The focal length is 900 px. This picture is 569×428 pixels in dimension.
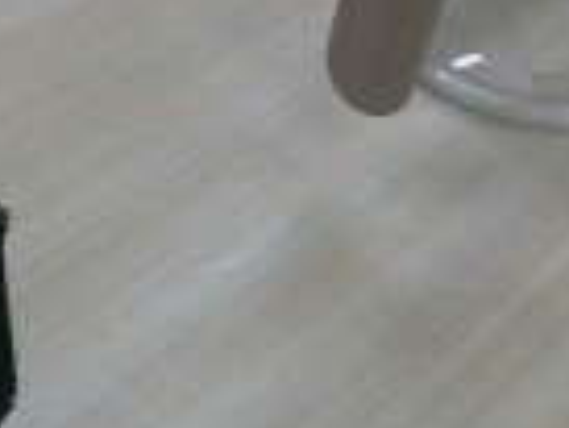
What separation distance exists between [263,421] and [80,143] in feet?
0.219

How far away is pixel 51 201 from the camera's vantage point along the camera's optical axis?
16.6 centimetres

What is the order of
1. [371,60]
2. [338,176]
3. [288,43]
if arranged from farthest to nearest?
[288,43] → [338,176] → [371,60]

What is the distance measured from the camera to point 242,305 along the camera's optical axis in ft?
0.514

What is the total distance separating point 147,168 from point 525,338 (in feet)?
0.250

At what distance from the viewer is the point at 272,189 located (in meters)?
0.173

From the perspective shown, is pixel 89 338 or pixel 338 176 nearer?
pixel 89 338

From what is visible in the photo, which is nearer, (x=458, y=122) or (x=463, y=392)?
(x=463, y=392)

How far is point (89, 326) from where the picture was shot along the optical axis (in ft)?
0.494

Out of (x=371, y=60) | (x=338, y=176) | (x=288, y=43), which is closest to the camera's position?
(x=371, y=60)

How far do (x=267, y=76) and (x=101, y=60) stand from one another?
0.116 feet

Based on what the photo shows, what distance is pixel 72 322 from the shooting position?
0.151 meters

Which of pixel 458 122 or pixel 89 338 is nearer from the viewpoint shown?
pixel 89 338

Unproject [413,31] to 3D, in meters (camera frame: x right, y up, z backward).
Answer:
(0.020, 0.029, -0.143)

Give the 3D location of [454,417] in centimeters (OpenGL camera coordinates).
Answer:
(2.8, -3.3, -14.8)

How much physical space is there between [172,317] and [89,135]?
1.76 inches

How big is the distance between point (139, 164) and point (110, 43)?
0.114 ft

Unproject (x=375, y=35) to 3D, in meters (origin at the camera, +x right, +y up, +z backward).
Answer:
(0.015, 0.029, -0.146)

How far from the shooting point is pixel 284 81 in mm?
192

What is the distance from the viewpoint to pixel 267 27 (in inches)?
7.95

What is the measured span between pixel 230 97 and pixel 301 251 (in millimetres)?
41

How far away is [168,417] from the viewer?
5.62 inches

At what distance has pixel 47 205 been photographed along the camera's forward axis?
0.165 meters
